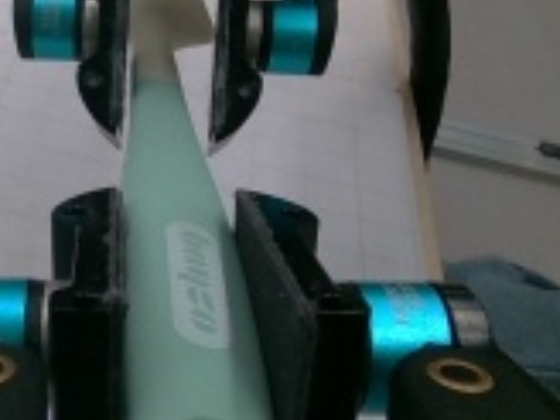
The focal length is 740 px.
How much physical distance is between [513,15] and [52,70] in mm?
1681

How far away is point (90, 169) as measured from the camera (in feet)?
1.004

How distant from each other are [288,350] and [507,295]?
364 mm

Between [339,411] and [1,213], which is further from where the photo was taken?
[1,213]

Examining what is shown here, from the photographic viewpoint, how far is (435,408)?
0.234 ft

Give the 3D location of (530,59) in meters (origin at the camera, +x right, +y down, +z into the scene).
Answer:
(0.512, -0.319, 1.732)

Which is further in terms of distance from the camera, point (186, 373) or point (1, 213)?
point (1, 213)

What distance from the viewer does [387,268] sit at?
0.319 metres

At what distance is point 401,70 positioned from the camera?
0.424 m

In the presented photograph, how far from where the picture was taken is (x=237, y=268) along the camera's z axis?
0.098 metres

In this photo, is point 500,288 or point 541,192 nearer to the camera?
point 500,288

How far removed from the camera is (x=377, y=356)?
0.266 ft

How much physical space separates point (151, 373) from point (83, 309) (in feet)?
0.037

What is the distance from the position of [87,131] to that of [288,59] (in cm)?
18.8

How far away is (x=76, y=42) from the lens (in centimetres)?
15.0

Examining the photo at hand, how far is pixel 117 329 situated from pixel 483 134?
58.14 inches

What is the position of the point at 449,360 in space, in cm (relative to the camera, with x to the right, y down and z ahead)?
(1.6, 1.5, 7.9)

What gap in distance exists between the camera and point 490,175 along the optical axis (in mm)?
1431

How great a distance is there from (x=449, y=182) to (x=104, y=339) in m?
1.342

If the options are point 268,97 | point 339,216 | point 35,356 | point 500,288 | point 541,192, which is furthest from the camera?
point 541,192

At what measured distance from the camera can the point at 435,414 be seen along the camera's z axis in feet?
0.231

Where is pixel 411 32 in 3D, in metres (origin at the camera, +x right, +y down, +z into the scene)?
(0.066, -0.094, 0.419)

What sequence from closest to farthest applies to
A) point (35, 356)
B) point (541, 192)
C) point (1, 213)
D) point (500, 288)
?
point (35, 356)
point (1, 213)
point (500, 288)
point (541, 192)
